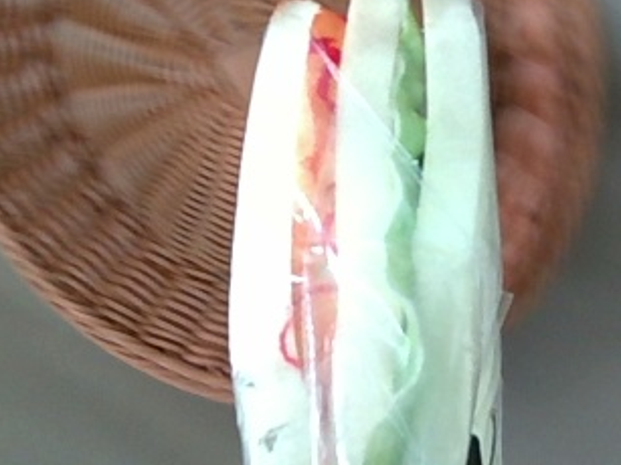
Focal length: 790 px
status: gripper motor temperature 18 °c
[request] From the camera, how far is the surface at (69, 116)?
[reply] 39.6 centimetres
[request] In terms of distance to the camera, which is greater: the surface at (350, 425) or the surface at (136, 207)?
[reply] the surface at (136, 207)
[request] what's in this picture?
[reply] a wrapped sandwich with white bread and red and green fillings is held up close to the camera, with a brown woven basket on a grey surface behind it.
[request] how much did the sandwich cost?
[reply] can't tell from the photo
[request] How far is the sandwich located at (367, 318) from where the picture was taken?
[reply] 13.6 centimetres
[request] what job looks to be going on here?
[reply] it looks like a wrapped sandwich is being moved into or out of a woven basket.
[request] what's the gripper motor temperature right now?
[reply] the gripper motor is at 18 °c.
